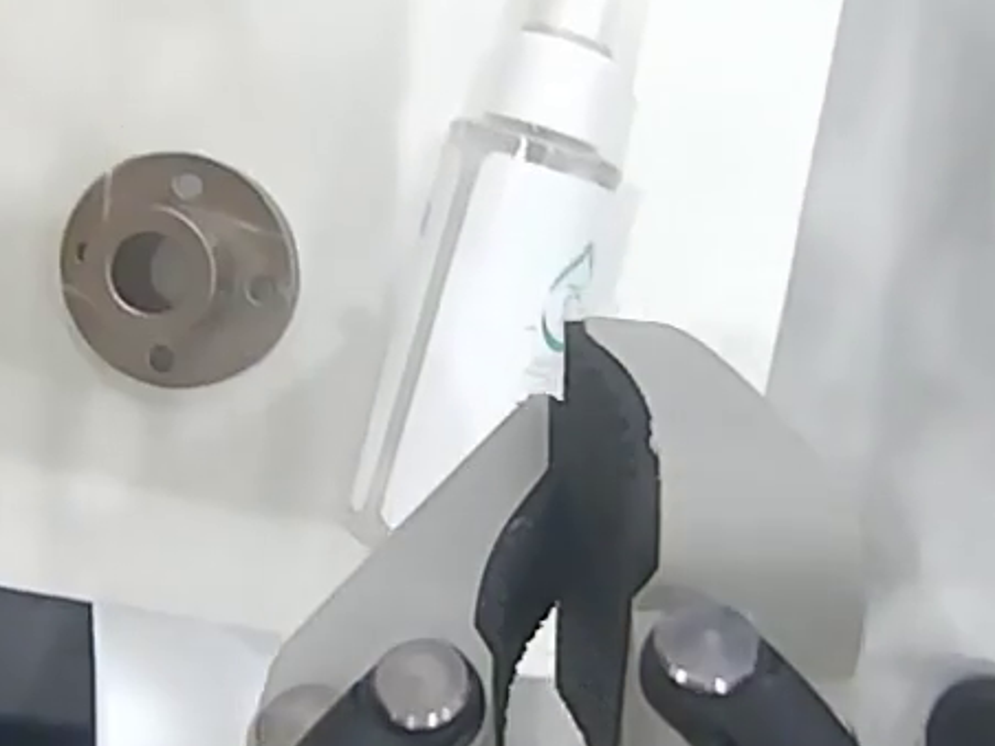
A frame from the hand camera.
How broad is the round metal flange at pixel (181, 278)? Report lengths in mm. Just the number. 54
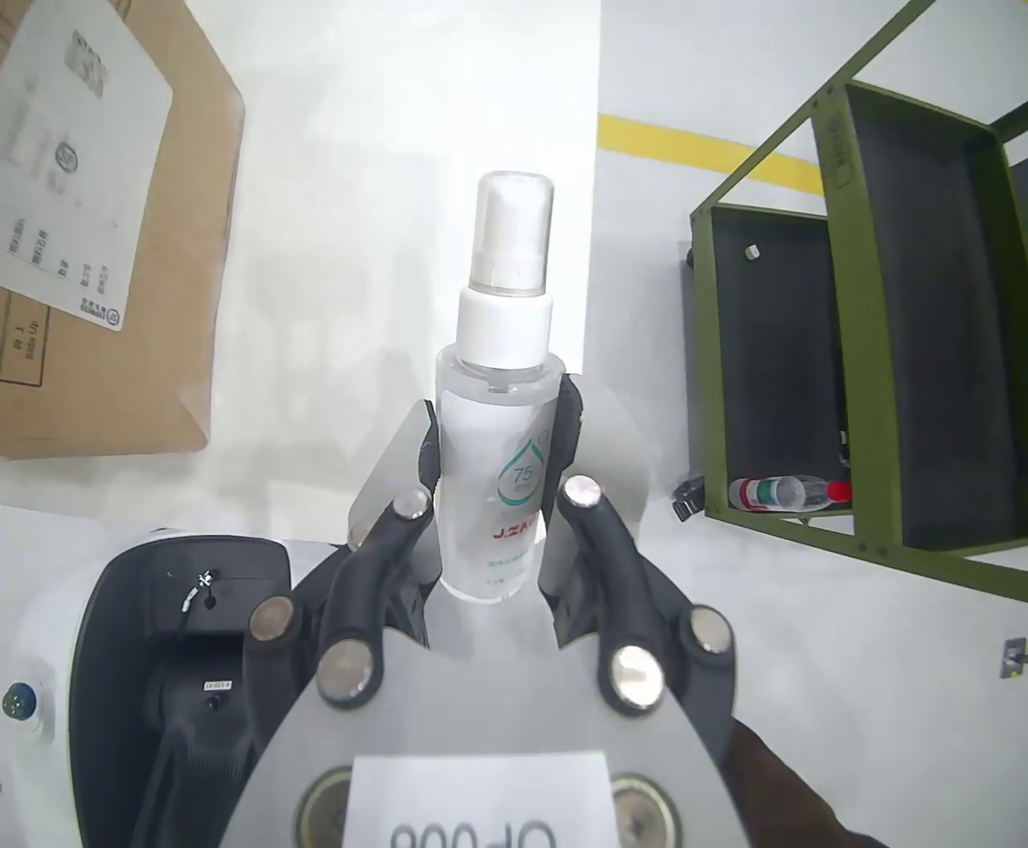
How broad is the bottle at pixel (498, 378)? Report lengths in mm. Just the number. 36
